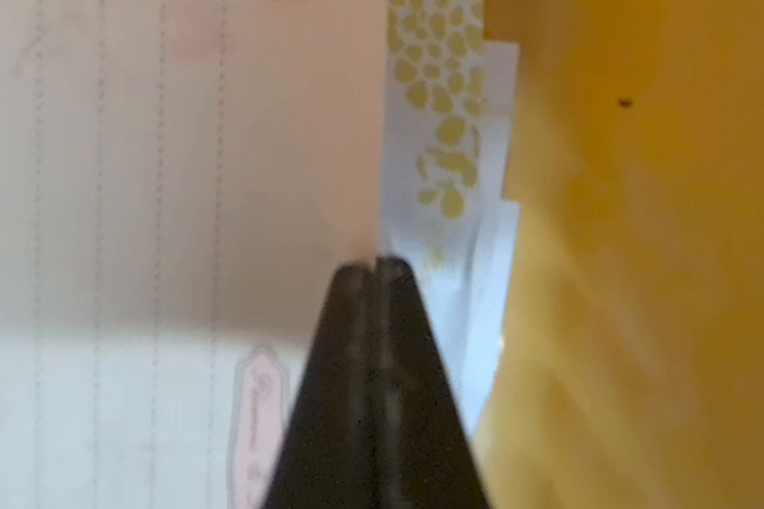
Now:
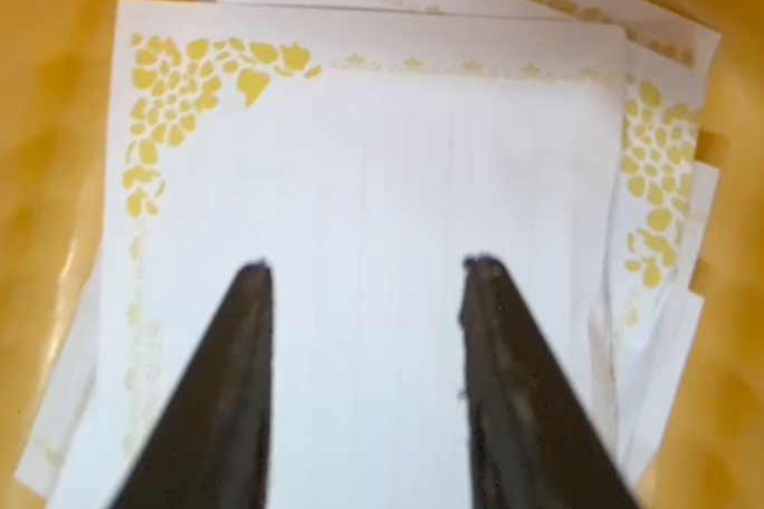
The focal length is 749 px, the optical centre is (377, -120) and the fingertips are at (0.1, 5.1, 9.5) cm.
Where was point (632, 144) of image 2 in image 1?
[404, 43]
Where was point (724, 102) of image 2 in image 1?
out of view
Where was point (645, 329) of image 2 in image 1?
[455, 267]
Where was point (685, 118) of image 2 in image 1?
out of view
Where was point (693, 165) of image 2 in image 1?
[482, 52]
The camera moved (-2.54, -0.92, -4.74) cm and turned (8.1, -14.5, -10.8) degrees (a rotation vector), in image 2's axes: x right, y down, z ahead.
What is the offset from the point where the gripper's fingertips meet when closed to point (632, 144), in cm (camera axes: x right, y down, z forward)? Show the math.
In image 1: (404, 43)
Lens distortion: small
With the camera's turn undone = (404, 43) rotated by (-8.1, 14.5, 10.8) degrees = (559, 188)
Parallax in x = 559 − 632 = -73 px
Pixels from centre = 559 − 377 = 182 px
Depth = (focal length × move right − pixels from centre × move ahead) / parallax = (749 × (-2.54) − 182 × (-4.74)) / (-73) = (-1902.46 − (-862.68)) / (-73) = -1039.78 / (-73) = 14.2 cm
Right of the camera ≈ 4.9 cm
Down from the camera ≈ 4.7 cm
Offset = (right, down, depth) − fingertips = (4.9, 4.7, 14.2) − (0.1, 5.1, 9.5) = (4.8, -0.4, 4.7) cm
Would closing now pinch that exact spot? no
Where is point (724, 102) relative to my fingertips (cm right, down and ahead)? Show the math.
In image 1: out of view, so can't triangulate
Estimated depth ≈ 14.7 cm
Right of the camera ≈ 6.8 cm
Down from the camera ≈ 4.1 cm
Offset = (right, down, depth) − fingertips = (6.8, 4.1, 14.7) − (0.1, 5.1, 9.5) = (6.7, -1.0, 5.2) cm
Would closing now pinch that exact spot? no
